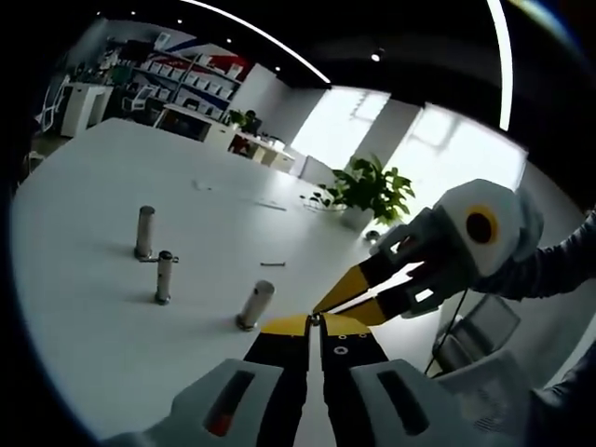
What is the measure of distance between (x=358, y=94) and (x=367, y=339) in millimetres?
4161

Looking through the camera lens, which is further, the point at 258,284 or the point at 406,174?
the point at 406,174

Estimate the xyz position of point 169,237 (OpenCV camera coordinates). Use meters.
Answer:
(-0.204, 0.014, 0.234)

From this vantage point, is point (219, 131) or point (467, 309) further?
point (219, 131)

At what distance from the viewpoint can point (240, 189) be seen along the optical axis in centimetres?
56.5

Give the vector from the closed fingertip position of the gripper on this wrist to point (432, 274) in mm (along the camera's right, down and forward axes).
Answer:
(95, -21, 19)

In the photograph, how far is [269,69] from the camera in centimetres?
386.8

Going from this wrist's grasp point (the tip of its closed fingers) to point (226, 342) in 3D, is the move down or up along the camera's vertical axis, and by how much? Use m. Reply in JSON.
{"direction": "down", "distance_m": 0.058}

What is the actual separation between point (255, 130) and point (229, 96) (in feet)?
5.661

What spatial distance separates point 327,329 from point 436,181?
2.680 m

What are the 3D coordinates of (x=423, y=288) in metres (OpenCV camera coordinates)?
(0.088, 0.047, 0.131)

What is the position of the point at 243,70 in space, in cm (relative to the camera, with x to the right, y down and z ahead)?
(-167.8, -394.3, 356.1)

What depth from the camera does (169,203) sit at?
29.3 centimetres

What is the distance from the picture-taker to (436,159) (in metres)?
2.139

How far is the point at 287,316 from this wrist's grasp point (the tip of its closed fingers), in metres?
0.148

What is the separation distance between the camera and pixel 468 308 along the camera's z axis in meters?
1.583

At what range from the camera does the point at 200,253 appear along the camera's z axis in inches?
9.84

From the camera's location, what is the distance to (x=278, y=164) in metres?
3.153

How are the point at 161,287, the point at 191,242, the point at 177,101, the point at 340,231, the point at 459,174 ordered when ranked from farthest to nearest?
1. the point at 177,101
2. the point at 459,174
3. the point at 340,231
4. the point at 191,242
5. the point at 161,287

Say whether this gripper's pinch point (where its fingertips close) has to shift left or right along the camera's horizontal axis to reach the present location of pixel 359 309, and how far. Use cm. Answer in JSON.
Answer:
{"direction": "right", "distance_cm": 3.2}

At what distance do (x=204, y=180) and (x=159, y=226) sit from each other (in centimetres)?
27.5

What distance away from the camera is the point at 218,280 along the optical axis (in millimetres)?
230

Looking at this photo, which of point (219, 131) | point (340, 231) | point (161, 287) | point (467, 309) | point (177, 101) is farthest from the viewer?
point (177, 101)

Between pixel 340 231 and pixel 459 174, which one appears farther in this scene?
pixel 459 174

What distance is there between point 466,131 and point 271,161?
10.056ft

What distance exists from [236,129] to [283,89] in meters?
2.866

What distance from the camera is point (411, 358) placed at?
276mm
